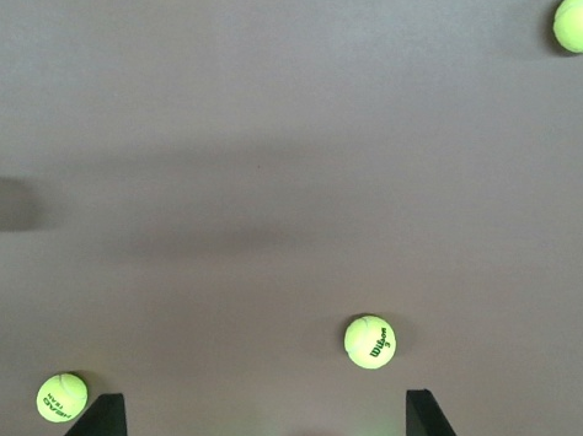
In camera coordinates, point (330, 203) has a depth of 615 mm.
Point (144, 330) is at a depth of 697 mm.
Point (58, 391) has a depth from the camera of 680 mm.
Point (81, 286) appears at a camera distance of 684 mm.
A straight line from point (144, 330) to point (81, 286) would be 110 mm long.
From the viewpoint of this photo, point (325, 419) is 719 mm away.
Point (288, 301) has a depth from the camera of 663 mm.
